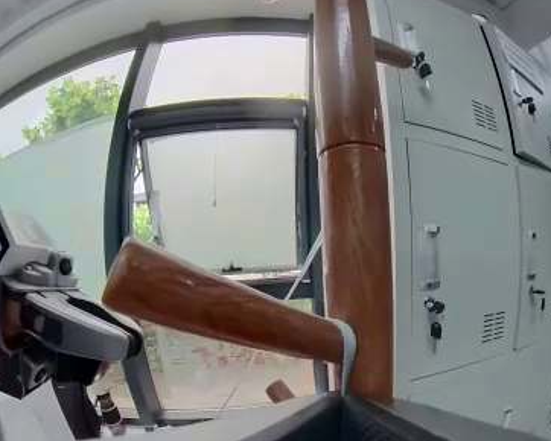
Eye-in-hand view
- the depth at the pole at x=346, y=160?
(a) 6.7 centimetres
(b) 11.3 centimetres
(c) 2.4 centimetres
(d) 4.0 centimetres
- (b)
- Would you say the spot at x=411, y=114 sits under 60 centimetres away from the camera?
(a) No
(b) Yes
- (b)
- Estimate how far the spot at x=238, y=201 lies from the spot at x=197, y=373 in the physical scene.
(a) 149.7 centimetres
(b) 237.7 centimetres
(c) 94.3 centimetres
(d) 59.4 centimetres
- (c)
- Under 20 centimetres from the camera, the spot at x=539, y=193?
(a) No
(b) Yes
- (a)
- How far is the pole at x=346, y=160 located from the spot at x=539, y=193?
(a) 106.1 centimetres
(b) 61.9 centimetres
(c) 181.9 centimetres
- (b)
